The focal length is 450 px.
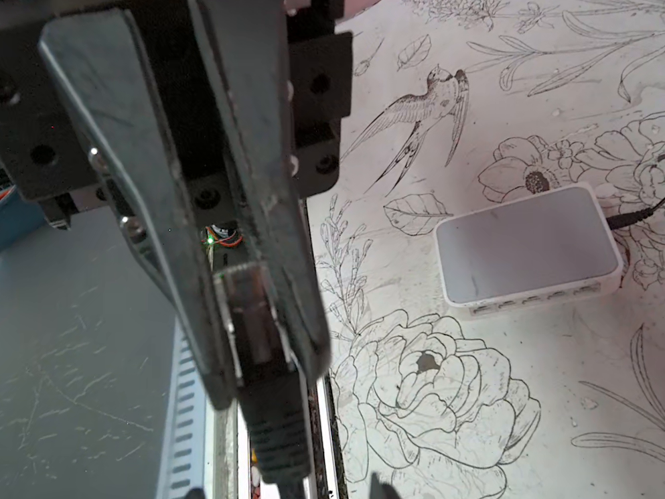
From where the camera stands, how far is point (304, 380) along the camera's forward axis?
0.084m

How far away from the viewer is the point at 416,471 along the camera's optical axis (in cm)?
29.2

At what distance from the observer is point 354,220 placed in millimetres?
413

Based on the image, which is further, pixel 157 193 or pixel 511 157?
pixel 511 157

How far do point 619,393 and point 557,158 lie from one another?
167mm

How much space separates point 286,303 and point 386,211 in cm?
33.4

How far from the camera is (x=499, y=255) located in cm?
32.0

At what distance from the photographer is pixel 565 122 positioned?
1.238 feet

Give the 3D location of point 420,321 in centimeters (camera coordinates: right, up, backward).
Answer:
(6.3, -5.0, -34.1)

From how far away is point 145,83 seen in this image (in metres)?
0.085

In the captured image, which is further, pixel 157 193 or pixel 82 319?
pixel 82 319

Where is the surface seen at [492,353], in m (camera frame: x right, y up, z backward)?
(0.103, -0.065, -0.311)

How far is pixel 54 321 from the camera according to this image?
1.647 ft

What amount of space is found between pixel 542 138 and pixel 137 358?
0.402 meters

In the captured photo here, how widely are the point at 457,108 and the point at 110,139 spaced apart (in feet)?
1.293

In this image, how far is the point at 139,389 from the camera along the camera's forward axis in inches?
15.97

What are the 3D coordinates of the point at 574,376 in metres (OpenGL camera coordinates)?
(0.143, -0.071, -0.288)

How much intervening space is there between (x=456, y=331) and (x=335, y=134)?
220 millimetres

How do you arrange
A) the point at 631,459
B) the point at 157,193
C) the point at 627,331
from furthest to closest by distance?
1. the point at 627,331
2. the point at 631,459
3. the point at 157,193

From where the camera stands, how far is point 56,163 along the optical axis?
117 millimetres

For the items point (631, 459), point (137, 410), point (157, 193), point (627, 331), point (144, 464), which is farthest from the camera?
point (137, 410)

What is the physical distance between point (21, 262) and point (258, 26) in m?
0.657
